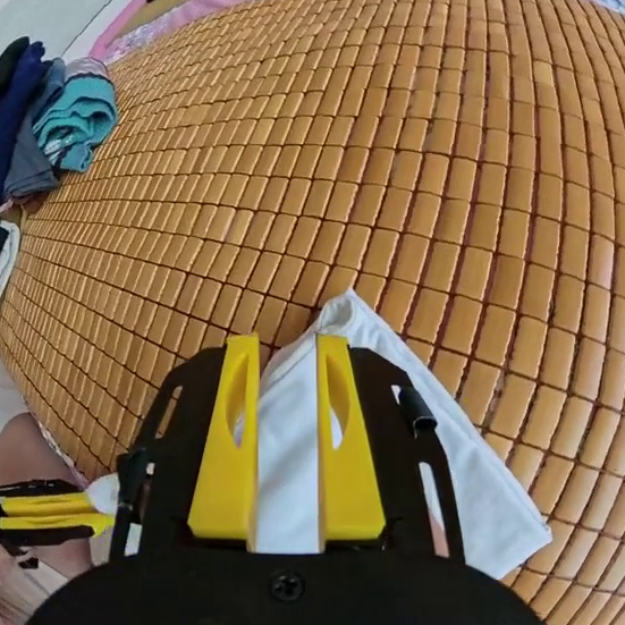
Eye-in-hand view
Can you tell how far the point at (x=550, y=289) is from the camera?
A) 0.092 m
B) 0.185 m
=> B) 0.185 m
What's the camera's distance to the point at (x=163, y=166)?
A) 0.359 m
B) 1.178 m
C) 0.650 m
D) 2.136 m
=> A) 0.359 m
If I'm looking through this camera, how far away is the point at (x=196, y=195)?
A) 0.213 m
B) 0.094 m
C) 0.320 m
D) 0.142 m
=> C) 0.320 m
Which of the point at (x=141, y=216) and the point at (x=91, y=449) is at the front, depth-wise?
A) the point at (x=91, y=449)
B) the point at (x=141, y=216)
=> A) the point at (x=91, y=449)
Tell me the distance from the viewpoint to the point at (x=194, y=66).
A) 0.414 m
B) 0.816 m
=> A) 0.414 m
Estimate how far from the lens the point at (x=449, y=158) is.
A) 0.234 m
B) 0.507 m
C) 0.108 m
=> A) 0.234 m
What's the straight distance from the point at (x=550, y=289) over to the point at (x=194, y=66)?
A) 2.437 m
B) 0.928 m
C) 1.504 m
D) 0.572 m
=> D) 0.572 m
